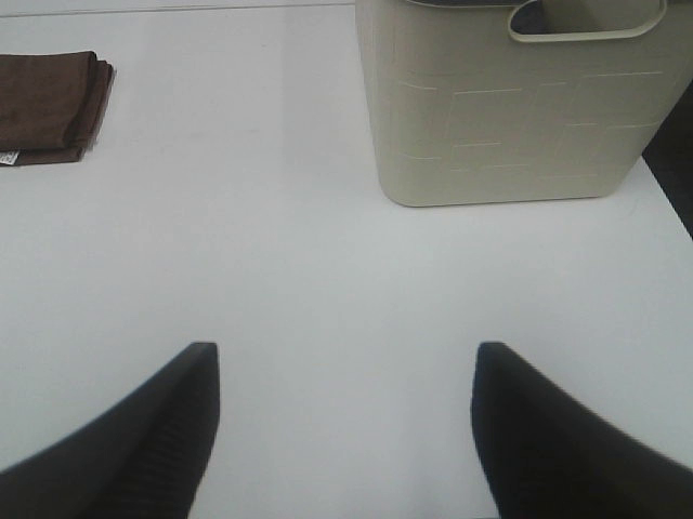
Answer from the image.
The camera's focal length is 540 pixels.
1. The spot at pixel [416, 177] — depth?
43.6 cm
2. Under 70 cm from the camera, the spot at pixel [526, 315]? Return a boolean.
true
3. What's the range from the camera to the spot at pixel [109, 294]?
41.8 cm
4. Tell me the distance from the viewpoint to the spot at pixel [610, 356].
38.5 cm
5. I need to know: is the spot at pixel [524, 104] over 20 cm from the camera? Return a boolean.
true
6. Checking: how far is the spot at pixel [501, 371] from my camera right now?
10.3 cm
